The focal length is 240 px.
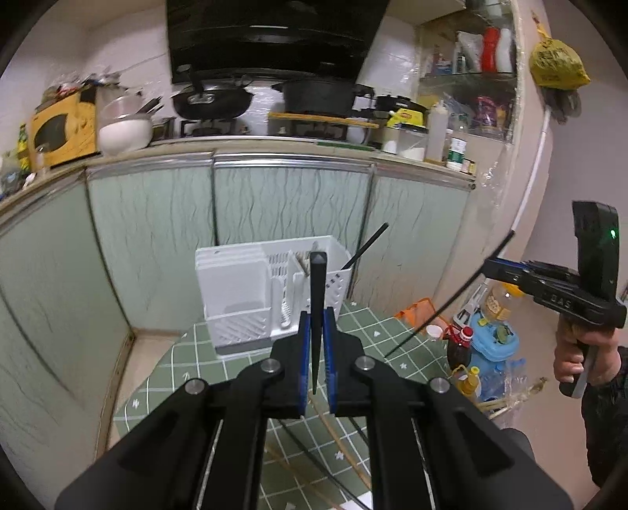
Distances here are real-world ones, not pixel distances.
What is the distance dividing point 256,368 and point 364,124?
0.869 meters

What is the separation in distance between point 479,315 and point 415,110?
0.919 m

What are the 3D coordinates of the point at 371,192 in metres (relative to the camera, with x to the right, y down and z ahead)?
(0.169, -0.202, 0.684)

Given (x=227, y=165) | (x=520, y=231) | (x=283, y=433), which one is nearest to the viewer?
(x=283, y=433)

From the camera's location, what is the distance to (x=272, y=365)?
0.074 meters

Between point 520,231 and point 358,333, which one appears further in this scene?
point 520,231

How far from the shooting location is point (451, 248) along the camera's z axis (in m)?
0.874

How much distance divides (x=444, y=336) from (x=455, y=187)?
1.730 ft

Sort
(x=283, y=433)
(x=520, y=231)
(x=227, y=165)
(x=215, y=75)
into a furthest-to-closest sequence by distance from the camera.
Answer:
(x=215, y=75)
(x=520, y=231)
(x=227, y=165)
(x=283, y=433)

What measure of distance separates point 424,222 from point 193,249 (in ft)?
2.519

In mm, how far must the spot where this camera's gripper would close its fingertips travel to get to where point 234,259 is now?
242

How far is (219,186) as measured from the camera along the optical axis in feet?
1.970

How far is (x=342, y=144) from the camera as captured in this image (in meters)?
0.675

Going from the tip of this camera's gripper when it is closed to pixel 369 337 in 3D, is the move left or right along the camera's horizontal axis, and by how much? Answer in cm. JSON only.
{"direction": "right", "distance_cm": 11.6}

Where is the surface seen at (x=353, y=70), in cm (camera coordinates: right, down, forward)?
(18.4, -88.3, 85.1)

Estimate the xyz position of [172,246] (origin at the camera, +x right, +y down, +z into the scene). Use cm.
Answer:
(-43.6, -4.3, 65.3)

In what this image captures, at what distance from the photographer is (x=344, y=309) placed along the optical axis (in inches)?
21.60

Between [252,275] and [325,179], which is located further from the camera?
[325,179]

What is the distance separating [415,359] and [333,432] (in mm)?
228

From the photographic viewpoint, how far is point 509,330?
2.350 ft

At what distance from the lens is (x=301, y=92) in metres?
0.714

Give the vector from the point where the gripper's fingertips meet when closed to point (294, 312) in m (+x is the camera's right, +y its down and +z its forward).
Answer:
(-0.033, 0.052, 0.268)

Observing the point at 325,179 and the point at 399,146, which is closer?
the point at 325,179

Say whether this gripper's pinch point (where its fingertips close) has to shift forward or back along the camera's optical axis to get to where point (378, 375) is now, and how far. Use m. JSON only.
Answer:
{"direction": "back", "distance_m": 0.062}

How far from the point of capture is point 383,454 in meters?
0.039

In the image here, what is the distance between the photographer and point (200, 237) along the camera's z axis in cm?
66.1

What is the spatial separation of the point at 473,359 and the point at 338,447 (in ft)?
2.401
